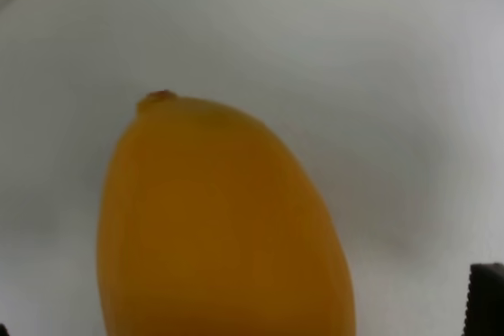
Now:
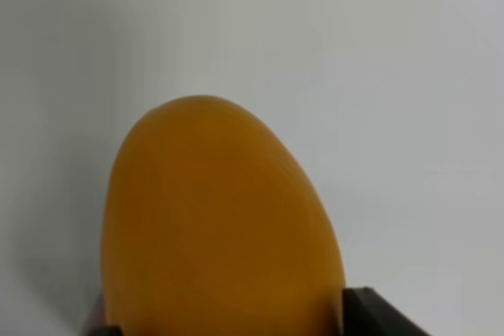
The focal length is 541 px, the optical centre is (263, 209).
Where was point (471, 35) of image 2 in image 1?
out of view
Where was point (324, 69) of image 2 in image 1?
out of view
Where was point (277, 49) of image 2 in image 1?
out of view
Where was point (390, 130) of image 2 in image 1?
out of view
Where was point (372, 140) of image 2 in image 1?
out of view
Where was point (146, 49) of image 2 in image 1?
out of view
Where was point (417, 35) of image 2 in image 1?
out of view
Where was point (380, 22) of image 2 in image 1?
out of view
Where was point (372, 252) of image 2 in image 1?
out of view
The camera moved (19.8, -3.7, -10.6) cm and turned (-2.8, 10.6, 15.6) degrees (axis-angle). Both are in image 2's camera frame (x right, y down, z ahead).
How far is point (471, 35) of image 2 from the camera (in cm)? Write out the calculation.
In image 1: out of view, so can't triangulate
Depth by eye ≈ 28.1 cm
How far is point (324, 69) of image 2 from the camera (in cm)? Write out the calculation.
In image 1: out of view, so can't triangulate
Depth by eye ≈ 27.4 cm
